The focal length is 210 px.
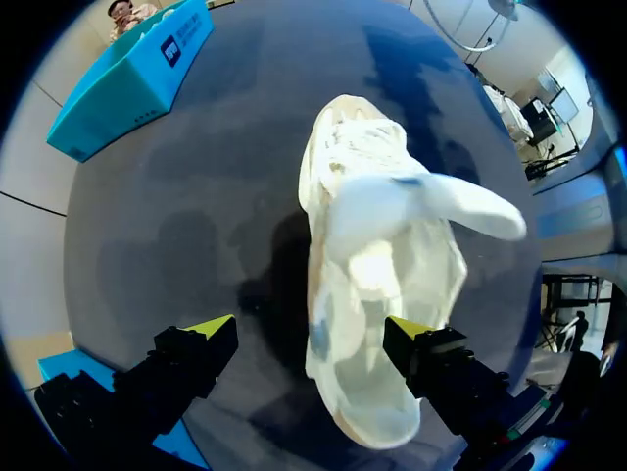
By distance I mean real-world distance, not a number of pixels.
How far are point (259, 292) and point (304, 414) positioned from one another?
0.15 m

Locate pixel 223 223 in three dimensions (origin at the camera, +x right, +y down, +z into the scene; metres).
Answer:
(-0.091, -0.018, 0.202)

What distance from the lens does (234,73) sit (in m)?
0.23

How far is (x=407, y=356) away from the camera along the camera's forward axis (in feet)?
0.23

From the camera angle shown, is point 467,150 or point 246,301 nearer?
point 246,301

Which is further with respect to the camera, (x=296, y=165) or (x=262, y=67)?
(x=262, y=67)

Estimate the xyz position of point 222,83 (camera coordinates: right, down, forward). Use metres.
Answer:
(-0.137, -0.241, 0.230)

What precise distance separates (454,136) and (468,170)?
0.06 m

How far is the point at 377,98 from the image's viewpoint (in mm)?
228

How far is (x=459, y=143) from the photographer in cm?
22.3

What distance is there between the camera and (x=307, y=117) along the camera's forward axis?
0.22 m

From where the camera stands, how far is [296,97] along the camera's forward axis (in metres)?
0.23

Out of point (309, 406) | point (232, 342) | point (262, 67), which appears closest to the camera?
point (232, 342)

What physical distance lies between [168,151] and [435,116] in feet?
1.27

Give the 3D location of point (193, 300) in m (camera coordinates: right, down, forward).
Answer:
(-0.127, 0.064, 0.190)

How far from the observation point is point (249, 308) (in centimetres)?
19.1

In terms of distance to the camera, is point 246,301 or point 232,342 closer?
point 232,342

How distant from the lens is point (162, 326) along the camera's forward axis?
0.18 metres

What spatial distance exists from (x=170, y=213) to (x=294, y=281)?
0.17 metres

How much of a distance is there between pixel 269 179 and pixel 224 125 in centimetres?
10.7

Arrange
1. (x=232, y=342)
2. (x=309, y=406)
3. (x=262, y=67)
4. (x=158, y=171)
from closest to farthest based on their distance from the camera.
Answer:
(x=232, y=342)
(x=309, y=406)
(x=158, y=171)
(x=262, y=67)

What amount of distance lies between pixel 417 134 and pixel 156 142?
0.37m

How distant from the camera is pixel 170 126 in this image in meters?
0.22
